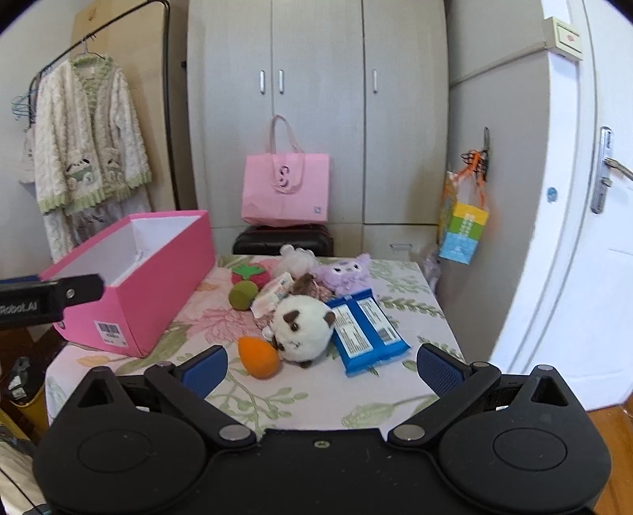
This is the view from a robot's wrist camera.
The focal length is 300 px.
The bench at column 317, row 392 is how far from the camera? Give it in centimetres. It's about 29.8 cm away.
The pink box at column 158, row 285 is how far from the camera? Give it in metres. It's about 0.361 m away.
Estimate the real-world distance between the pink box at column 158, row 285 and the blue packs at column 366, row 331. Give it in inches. My estimate is 11.2 in.
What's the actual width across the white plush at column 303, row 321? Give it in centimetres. Around 6.8 cm, I'd say.
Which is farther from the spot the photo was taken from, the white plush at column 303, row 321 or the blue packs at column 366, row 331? It's the blue packs.
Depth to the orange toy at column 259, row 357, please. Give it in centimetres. It's about 30.2 cm away.
